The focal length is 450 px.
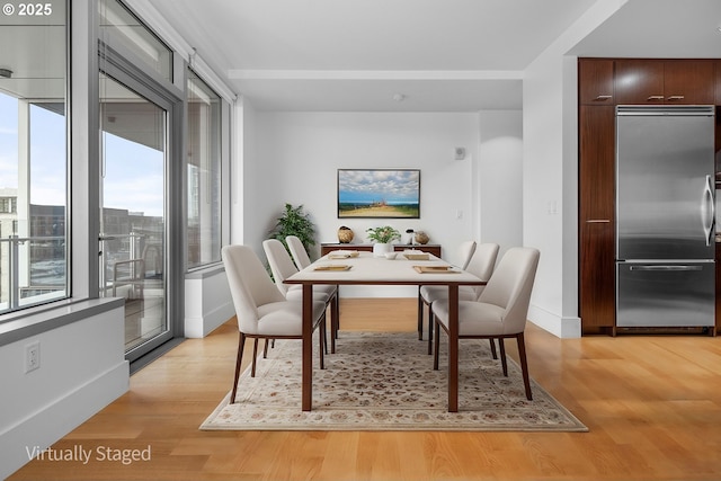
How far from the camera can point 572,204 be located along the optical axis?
3.94 m

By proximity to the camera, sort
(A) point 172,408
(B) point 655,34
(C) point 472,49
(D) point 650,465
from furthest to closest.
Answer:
(C) point 472,49
(B) point 655,34
(A) point 172,408
(D) point 650,465

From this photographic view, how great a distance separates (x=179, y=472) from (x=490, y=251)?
2458 millimetres

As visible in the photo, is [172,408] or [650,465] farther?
[172,408]

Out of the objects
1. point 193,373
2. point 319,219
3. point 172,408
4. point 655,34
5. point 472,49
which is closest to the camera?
point 172,408

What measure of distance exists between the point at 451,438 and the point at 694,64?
4095mm

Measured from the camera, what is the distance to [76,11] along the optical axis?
243 cm

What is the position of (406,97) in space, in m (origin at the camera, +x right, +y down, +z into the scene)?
(0.55, -1.73, 5.41)

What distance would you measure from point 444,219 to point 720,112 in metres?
3.16

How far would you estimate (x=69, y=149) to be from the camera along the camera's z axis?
7.91 ft

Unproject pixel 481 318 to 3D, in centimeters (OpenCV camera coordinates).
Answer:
(65, 42, 241)

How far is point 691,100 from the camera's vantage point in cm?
399

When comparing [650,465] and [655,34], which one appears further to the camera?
[655,34]

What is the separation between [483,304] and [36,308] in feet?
7.64

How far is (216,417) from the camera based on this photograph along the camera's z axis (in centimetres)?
224

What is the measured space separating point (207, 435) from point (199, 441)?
0.19 ft

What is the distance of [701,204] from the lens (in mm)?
3904

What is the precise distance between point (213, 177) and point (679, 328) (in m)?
4.82

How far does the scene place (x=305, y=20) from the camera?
11.8 feet

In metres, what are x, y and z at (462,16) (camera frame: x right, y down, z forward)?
(0.81, -1.77, 3.53)

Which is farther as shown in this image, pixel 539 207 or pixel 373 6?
pixel 539 207

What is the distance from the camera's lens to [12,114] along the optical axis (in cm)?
203

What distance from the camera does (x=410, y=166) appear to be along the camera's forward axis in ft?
20.5
